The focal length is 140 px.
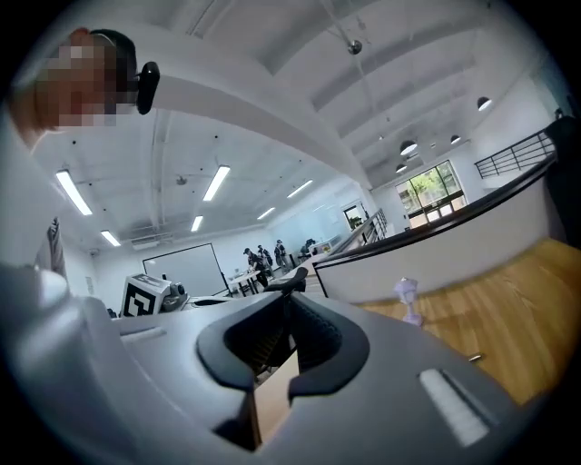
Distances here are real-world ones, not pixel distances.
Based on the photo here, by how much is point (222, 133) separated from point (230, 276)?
177.58 inches

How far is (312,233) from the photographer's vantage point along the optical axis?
17.565 feet

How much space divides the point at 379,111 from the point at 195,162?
15.892 ft

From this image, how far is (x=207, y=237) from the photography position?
189.36 inches

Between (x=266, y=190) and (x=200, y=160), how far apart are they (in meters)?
2.945

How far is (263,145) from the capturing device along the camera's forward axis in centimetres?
314.3

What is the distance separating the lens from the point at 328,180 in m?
4.962

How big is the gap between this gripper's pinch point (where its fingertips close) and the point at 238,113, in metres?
1.152

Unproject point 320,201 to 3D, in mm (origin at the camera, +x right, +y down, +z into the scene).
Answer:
(1218, -1016, 5220)

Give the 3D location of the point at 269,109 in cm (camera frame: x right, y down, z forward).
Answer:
(-16.4, -95.1, 90.5)

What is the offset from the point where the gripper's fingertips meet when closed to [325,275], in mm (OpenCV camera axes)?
(214, 226, 648)

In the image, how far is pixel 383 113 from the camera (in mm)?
2687

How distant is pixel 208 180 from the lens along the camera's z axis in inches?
131.37

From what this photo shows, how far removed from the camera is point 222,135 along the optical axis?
7.668 feet

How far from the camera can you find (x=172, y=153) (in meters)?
2.036

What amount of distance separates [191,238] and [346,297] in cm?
548.6

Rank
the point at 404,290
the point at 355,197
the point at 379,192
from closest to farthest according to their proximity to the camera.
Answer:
the point at 404,290
the point at 355,197
the point at 379,192

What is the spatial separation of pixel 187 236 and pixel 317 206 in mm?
5062

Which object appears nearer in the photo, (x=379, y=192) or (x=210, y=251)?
(x=210, y=251)

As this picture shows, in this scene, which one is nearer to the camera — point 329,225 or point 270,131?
point 270,131

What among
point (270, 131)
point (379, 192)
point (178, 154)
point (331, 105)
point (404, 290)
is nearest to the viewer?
point (404, 290)

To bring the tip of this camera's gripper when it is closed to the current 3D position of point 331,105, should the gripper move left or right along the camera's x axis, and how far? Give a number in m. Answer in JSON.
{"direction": "right", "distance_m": 0.973}

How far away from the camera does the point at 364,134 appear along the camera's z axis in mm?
3539

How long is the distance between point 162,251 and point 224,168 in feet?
13.407

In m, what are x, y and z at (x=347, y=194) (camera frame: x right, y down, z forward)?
(2.169, -1.222, 4.885)

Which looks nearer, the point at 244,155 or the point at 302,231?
the point at 244,155

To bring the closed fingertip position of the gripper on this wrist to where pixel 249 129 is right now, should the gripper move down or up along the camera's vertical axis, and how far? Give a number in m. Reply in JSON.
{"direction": "up", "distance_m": 0.849}
